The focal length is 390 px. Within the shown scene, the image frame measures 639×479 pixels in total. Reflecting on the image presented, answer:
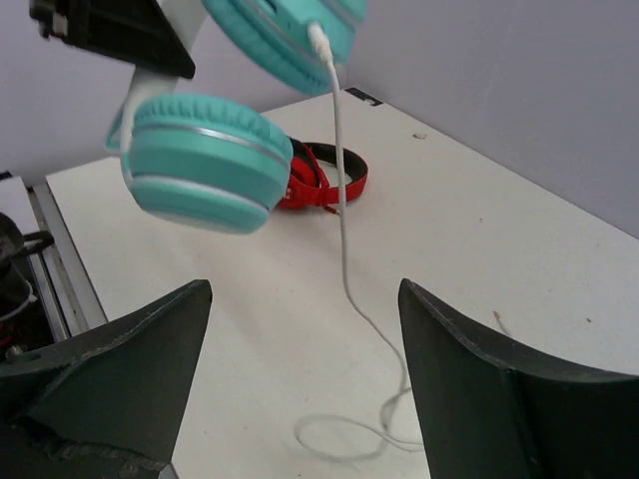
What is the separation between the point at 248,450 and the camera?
14.28 inches

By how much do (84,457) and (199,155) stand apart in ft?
0.412

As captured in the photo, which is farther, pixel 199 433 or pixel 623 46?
pixel 623 46

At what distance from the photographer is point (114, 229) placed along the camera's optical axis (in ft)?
1.883

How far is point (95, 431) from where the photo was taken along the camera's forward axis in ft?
0.238

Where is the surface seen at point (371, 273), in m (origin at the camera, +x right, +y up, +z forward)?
(0.070, -0.038, 0.525)

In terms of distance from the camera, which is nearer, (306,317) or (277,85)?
(306,317)

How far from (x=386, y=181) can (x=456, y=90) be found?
256 mm

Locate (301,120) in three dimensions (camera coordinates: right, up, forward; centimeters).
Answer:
(-4.0, 26.5, 82.8)

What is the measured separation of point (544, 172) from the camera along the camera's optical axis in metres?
0.683

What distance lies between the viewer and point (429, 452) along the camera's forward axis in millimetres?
108

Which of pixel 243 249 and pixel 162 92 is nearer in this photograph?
pixel 162 92

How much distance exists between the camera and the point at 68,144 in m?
0.683

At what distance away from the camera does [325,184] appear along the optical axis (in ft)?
1.883

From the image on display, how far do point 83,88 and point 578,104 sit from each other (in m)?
0.800

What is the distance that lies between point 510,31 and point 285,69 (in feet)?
1.995

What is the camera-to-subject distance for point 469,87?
73.3 centimetres
